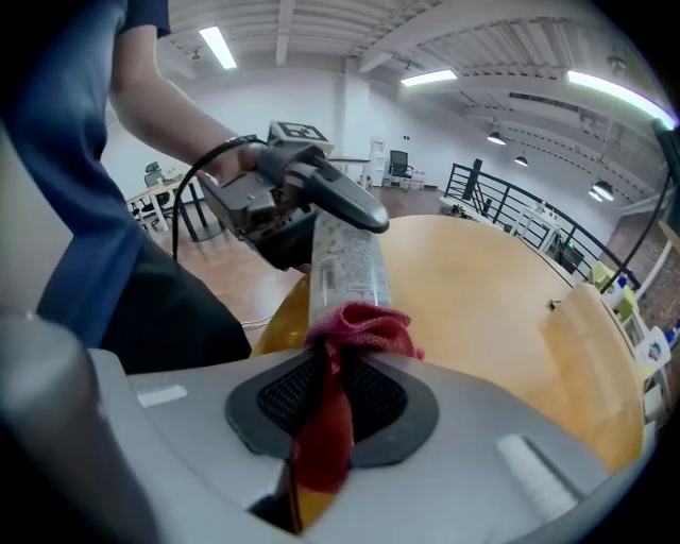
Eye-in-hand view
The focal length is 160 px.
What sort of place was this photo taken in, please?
It was taken indoors, in a spacious office-like or workshop-like room with white walls and a high white ceiling.
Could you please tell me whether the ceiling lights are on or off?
The ceiling lights are on.
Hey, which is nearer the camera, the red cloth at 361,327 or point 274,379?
point 274,379
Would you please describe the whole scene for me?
A gripper in the foreground pinches a red cloth against a pale, patterned cylindrical container. A person in a blue top and dark trousers stands on the left, using a second dark gripping device at the top of the container. Behind them is a large white room with a light wooden table, chairs and a black railing.
